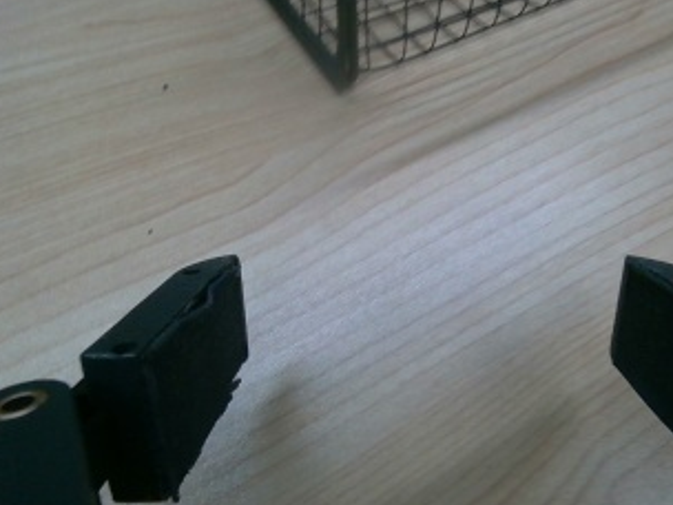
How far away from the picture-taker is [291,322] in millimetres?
124

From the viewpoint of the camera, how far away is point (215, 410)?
8.6 cm

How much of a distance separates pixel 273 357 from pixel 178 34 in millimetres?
132

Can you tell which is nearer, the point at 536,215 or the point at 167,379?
the point at 167,379

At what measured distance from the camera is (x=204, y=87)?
0.169 meters

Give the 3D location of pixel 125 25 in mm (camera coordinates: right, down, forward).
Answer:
(-79, -86, 189)

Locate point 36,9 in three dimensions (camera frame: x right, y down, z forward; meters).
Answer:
(-0.115, -0.094, 0.198)

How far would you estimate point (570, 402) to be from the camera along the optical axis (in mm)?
108

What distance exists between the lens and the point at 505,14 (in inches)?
7.06

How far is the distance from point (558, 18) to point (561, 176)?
7.8 centimetres

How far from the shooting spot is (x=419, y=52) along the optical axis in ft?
0.560

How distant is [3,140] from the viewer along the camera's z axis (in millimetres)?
163

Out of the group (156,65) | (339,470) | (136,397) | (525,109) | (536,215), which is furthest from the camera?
(156,65)

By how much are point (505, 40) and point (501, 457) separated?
144 millimetres

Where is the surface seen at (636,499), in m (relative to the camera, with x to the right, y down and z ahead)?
(0.064, 0.053, 0.096)

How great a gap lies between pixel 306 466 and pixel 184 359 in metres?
0.047

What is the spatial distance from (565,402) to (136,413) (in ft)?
0.299

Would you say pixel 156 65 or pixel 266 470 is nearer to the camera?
pixel 266 470

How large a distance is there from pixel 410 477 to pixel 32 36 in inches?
7.92

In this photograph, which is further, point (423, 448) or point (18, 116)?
point (18, 116)

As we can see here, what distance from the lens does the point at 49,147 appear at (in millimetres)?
160

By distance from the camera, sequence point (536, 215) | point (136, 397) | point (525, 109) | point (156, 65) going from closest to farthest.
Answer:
point (136, 397), point (536, 215), point (525, 109), point (156, 65)

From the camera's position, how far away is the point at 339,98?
6.39 inches
